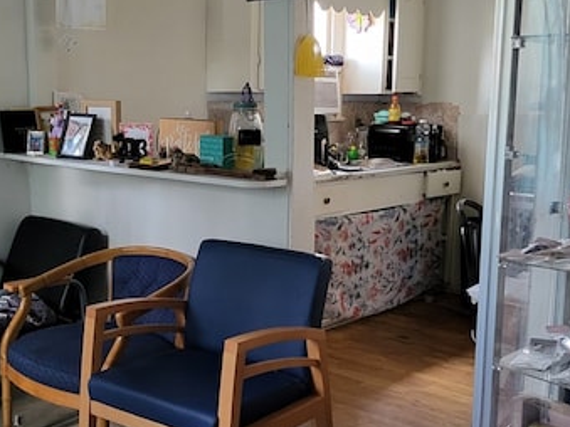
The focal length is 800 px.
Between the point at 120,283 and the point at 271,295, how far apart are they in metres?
0.86

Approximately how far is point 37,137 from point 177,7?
1.46 metres

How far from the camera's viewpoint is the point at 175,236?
10.4 feet

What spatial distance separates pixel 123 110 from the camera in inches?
168

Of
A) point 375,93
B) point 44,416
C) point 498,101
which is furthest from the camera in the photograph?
point 375,93

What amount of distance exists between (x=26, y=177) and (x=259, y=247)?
1.56 meters

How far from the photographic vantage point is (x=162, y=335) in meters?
2.92

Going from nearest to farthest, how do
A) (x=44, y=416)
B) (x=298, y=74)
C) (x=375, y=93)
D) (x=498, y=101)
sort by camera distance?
(x=498, y=101), (x=298, y=74), (x=44, y=416), (x=375, y=93)

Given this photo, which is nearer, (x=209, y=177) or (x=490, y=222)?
(x=490, y=222)

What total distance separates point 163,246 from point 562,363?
5.30 feet

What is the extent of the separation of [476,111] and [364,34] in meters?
0.89

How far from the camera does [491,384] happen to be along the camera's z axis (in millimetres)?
2267

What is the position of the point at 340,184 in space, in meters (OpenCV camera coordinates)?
(0.29, -0.16, 4.40)

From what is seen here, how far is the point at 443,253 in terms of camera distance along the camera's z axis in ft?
18.0

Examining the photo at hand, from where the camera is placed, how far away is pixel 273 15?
2.72 metres

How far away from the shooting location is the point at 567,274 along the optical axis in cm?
236

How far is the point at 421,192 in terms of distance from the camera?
5.13m

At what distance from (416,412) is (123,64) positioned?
229cm

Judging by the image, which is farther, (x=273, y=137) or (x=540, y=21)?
(x=273, y=137)

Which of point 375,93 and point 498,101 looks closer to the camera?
point 498,101

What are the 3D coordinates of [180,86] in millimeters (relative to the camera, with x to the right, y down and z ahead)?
(-608, -740, 4652)

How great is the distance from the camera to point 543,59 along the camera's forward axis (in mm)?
2264

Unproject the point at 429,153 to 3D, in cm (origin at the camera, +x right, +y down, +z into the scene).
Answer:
(92, -38, 528)
